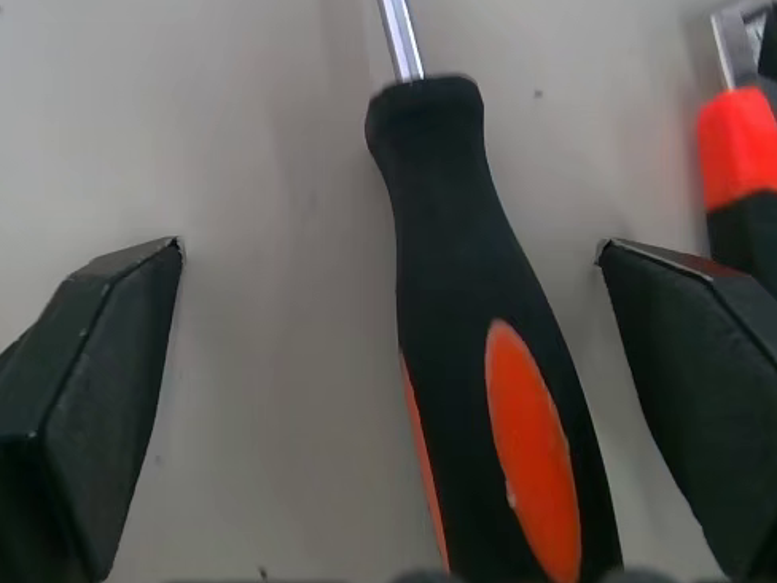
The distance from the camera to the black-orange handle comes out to 82mm.
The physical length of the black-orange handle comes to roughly 70mm.
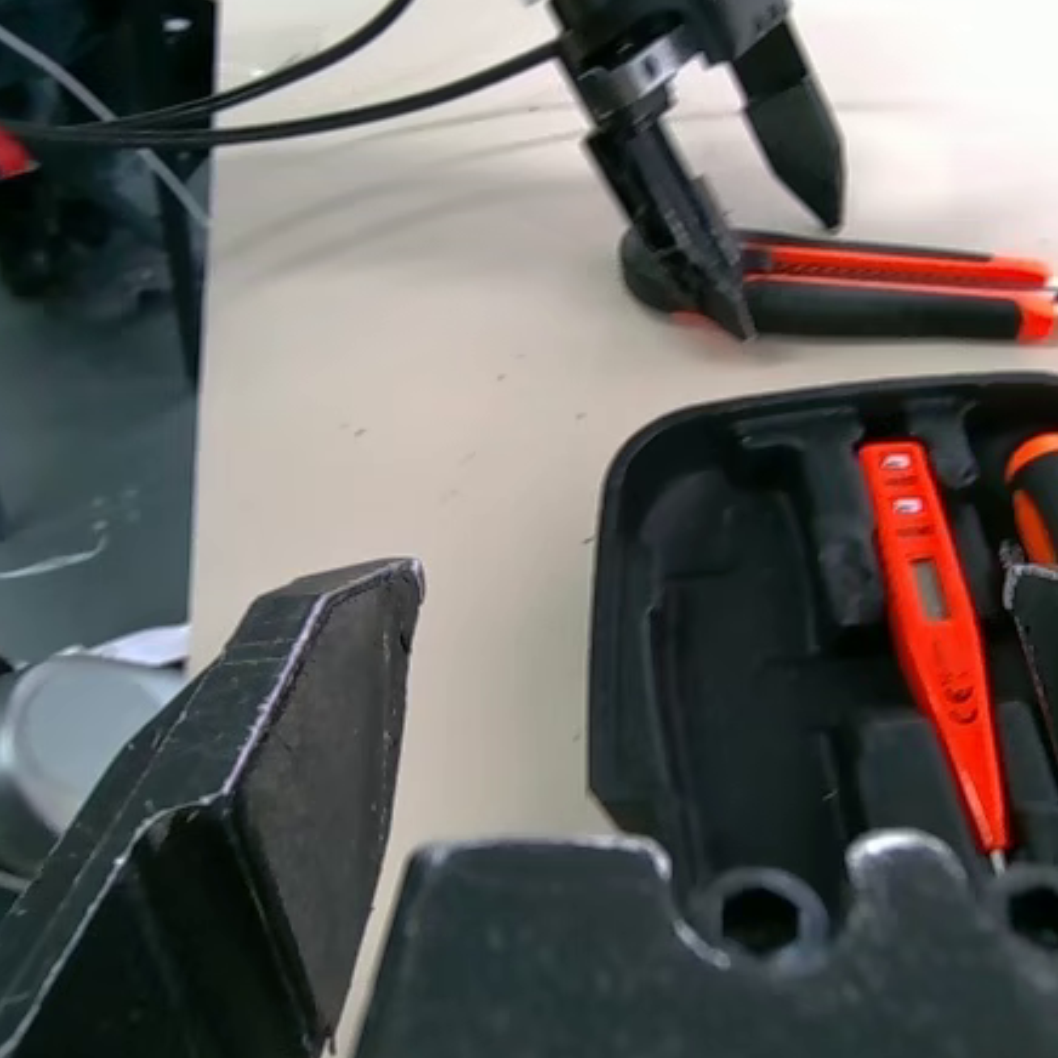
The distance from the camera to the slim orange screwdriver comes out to 218mm.
